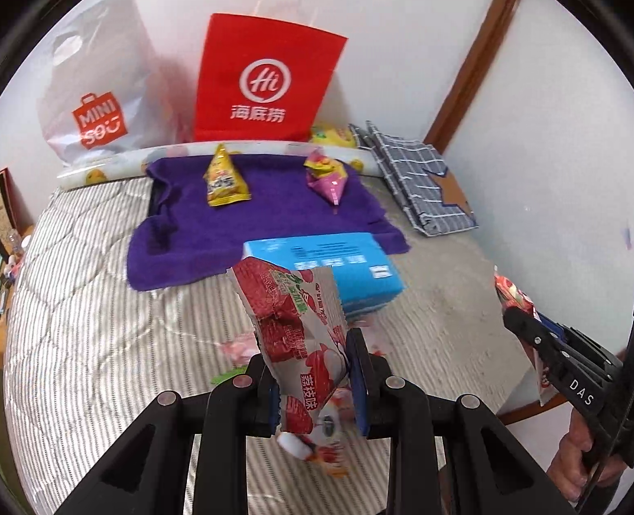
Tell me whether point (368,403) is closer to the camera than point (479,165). yes
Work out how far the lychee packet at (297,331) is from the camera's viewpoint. 8.2 cm
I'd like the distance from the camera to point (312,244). 25.4 cm
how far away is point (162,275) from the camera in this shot 22.1 cm
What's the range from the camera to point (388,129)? 65.3 cm
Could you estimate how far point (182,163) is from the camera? 33.2 cm
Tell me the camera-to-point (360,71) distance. 48.2 cm
